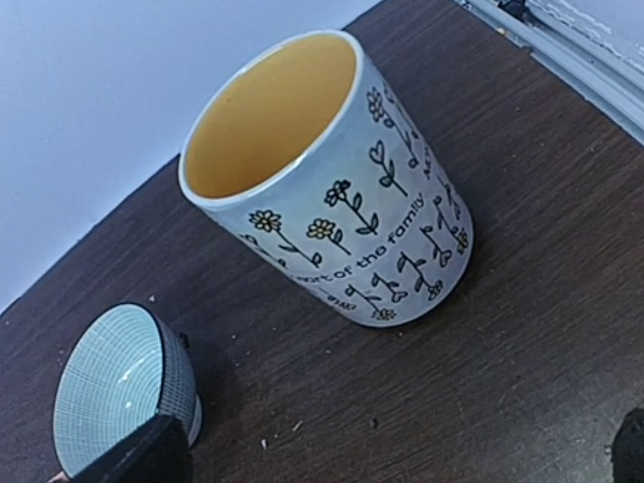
Input: If the pale blue ribbed bowl seen at [129, 372] stays put, which way does the mug go to reach it, right or left?
Output: Left.
Input: If the pale blue ribbed bowl seen at [129, 372] were pushed to the mug, would it move closer to the viewer or farther from the viewer?
Output: Closer.
Input: Direction in the image for moving the pale blue ribbed bowl seen at [129, 372] to the mug? Answer up or down.
Output: Up.
